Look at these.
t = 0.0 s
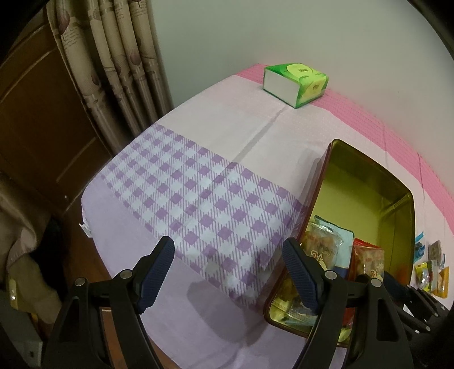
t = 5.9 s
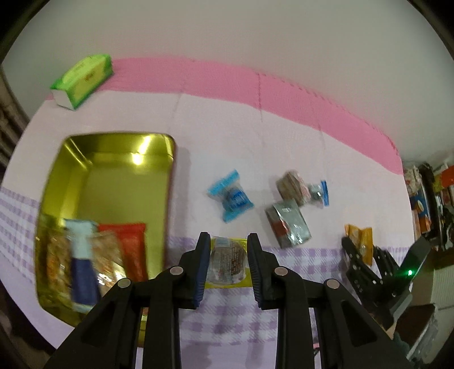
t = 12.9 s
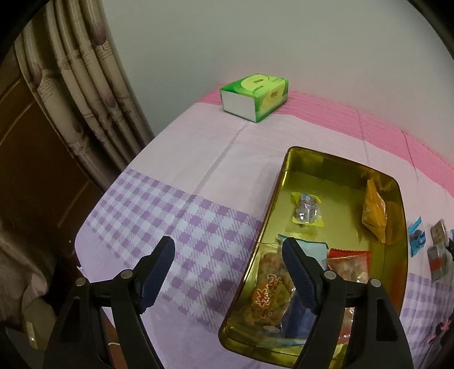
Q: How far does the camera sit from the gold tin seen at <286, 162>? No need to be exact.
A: 8 in.
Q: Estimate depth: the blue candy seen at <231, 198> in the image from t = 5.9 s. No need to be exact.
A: 8 in.
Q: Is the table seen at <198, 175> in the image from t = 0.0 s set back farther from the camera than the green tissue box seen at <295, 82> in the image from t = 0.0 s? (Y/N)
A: N.
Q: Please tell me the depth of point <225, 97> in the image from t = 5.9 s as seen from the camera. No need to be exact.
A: 12 in.
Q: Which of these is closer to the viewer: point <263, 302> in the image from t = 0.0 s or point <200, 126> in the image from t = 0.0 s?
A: Point <263, 302> in the image from t = 0.0 s.
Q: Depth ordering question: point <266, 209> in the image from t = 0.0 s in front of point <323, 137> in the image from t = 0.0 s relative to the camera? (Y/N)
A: Y.
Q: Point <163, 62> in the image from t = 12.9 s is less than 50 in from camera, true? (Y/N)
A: Y.
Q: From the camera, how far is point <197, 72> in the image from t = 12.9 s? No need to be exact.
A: 19 in.
